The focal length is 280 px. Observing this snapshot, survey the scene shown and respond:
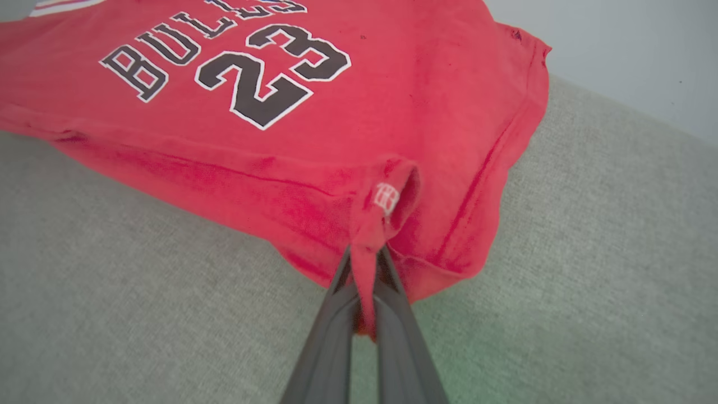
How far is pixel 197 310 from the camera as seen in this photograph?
132 mm

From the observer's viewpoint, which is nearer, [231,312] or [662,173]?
[231,312]

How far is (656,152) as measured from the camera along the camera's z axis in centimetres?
18.0

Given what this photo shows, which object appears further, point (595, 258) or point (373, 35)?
point (373, 35)

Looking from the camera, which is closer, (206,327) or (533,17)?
(206,327)

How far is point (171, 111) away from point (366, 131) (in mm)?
119

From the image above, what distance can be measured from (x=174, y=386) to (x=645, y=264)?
0.803 feet

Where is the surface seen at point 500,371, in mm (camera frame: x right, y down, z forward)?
(63, 77, 120)

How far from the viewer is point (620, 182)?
6.52 inches

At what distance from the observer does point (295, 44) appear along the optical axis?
19.5 cm

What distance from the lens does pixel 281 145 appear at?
0.499 feet

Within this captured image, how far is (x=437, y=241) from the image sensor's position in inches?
5.01

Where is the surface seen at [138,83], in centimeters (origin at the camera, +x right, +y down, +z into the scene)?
(-14.4, -7.6, 17.6)

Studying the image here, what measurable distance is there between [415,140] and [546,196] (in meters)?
0.084

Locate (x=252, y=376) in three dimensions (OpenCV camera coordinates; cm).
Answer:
(-4.7, 7.9, 12.0)

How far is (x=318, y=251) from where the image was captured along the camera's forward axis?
0.122 meters

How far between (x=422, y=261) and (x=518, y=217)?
0.071 metres

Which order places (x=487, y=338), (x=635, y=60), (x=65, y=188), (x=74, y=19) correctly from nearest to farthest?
(x=487, y=338), (x=65, y=188), (x=74, y=19), (x=635, y=60)

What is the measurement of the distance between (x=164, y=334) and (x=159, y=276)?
0.029m

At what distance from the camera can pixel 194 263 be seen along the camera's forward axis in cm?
14.1

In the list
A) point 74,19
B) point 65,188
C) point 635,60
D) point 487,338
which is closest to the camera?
point 487,338

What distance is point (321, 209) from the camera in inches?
4.87

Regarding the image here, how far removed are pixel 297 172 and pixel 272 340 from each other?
0.258 ft
